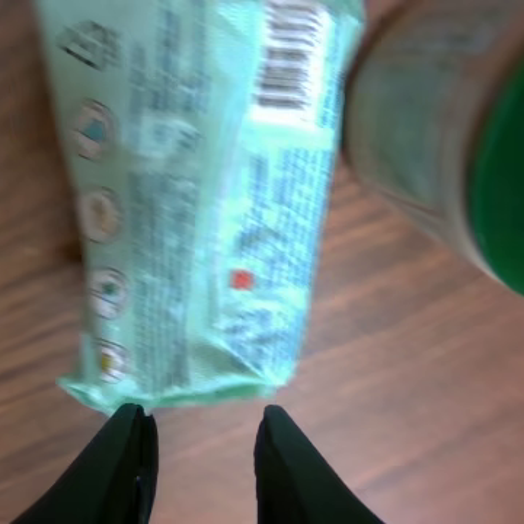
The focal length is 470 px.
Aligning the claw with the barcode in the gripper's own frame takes 2.2 centimeters right and 7.3 centimeters up.
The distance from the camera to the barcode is 10.1 centimeters.
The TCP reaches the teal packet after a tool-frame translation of 0.1 centimeters right, 6.3 centimeters up and 3.5 centimeters forward.
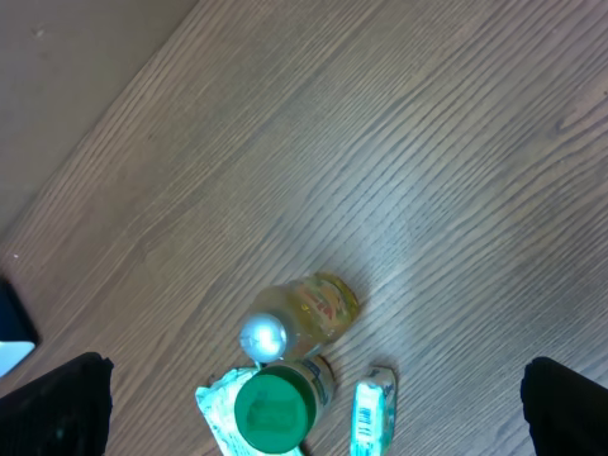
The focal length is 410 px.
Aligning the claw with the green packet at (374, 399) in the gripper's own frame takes 3.9 centimeters right and 20.4 centimeters down.
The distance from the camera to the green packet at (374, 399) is 34.4 centimeters.
